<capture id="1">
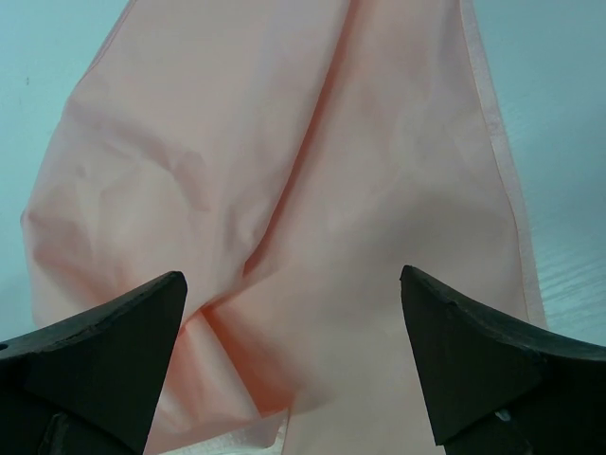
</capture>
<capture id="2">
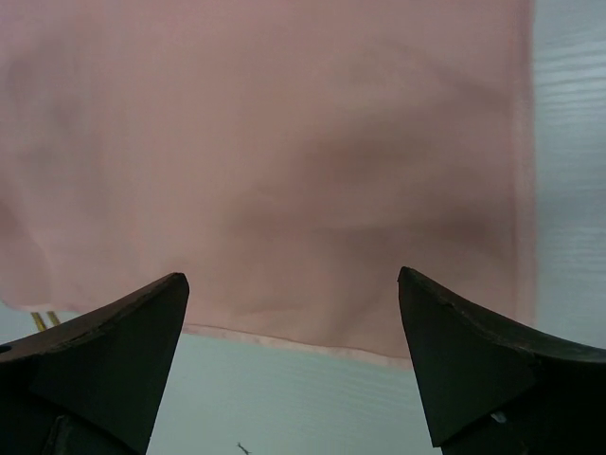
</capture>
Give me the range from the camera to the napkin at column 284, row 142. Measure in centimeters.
around 21.6 cm
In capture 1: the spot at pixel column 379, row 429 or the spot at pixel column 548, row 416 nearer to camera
the spot at pixel column 548, row 416
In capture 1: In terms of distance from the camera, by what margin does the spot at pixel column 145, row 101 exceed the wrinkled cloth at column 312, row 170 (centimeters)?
around 3.8 cm
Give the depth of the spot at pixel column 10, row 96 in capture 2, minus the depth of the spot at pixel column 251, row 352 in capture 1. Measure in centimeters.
6.2 cm
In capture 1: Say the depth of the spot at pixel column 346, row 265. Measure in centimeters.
around 24.0 cm
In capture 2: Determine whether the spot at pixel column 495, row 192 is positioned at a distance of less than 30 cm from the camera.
yep
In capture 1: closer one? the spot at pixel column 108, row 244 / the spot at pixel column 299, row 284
the spot at pixel column 299, row 284
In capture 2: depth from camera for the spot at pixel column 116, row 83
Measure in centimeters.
around 26.6 cm
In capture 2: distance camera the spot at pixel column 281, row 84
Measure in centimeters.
around 20.9 cm
